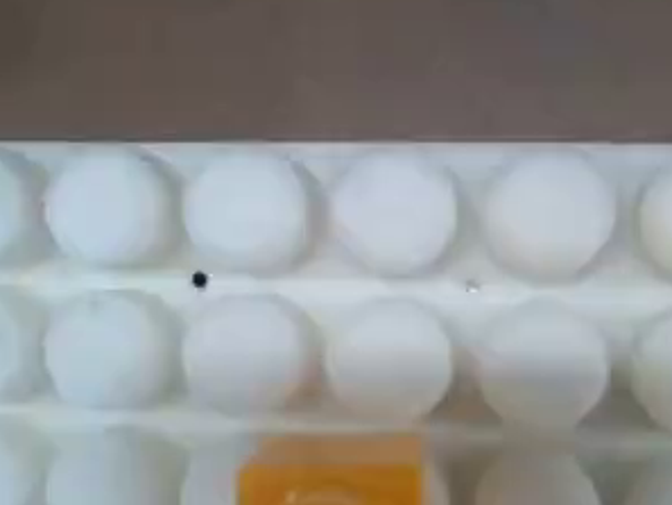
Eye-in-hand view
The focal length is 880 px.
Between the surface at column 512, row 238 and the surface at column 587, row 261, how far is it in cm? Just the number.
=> 1.6
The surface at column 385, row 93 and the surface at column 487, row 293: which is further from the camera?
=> surface at column 385, row 93
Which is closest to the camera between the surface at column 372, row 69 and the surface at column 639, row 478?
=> surface at column 639, row 478
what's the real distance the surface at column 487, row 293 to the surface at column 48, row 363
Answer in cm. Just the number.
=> 9.8
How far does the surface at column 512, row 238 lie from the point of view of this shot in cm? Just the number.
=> 17.6
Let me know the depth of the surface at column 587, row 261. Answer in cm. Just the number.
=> 17.3
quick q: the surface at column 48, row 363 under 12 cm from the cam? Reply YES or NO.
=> NO
